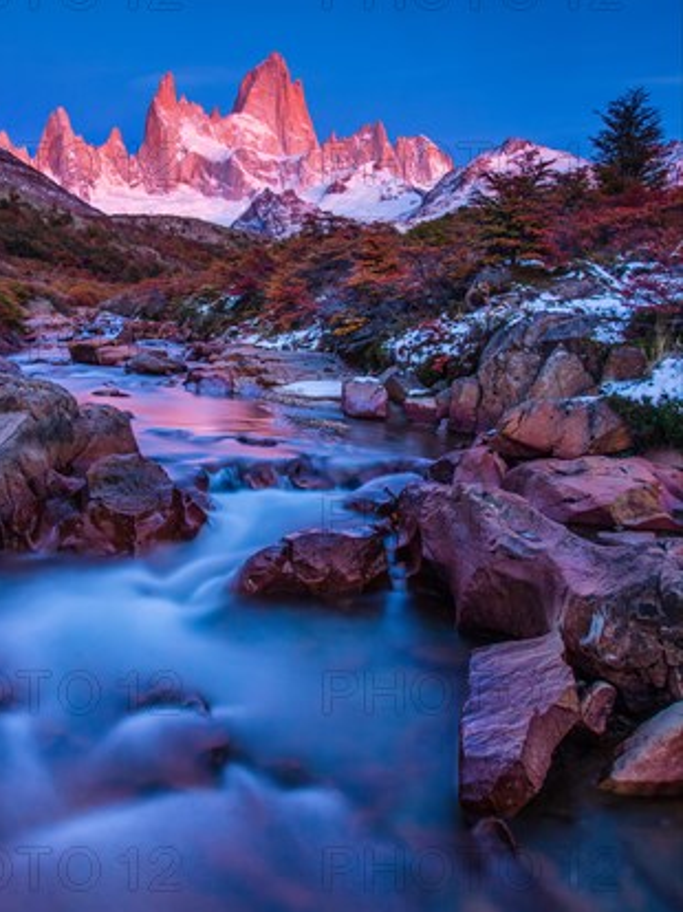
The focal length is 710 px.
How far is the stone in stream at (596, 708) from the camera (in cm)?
318.6
